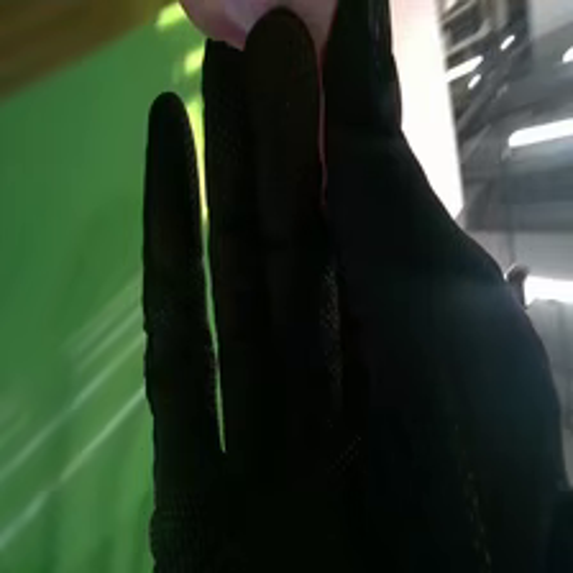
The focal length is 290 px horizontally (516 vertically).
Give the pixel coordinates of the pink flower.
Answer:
[249,14]

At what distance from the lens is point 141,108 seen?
36.3 centimetres

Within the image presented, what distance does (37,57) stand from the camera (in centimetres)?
26.7

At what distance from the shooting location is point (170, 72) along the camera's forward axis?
14.65 inches

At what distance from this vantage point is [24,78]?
10.80 inches

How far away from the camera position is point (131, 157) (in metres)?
0.37
